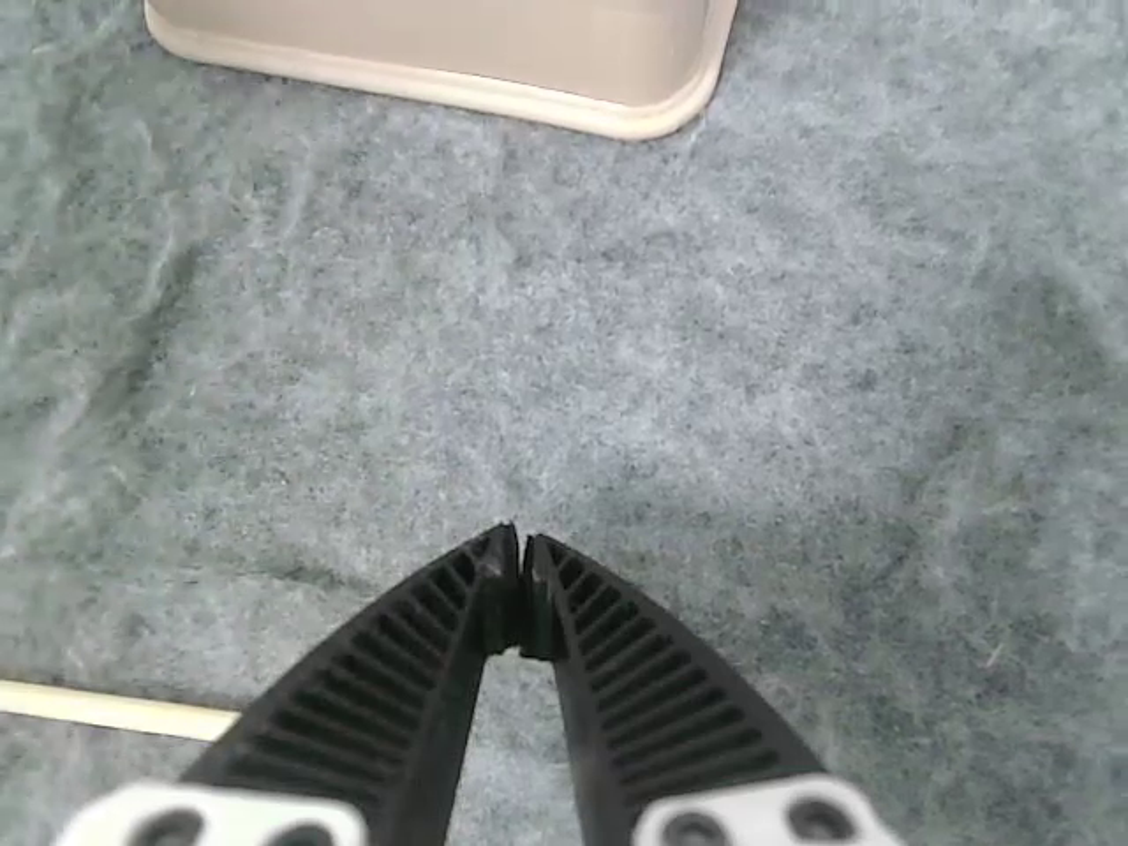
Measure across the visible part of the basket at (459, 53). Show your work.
Physical span ≈ 11.6 cm
Opposite edges: (240, 69), (719, 69)
Span in the image = 719 - 240 = 479 px
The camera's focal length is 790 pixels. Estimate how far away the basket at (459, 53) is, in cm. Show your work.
Distance from the camera = focal length * physical span / span in the image = 790 * 11.6 / 479 = 19.1 cm
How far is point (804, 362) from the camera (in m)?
0.164
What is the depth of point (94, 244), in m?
0.185
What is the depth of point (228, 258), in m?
0.181
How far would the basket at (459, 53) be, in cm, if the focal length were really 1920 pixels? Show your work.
Distance from the camera = focal length * physical span / span in the image = 1920 * 11.6 / 479 = 46.5 cm
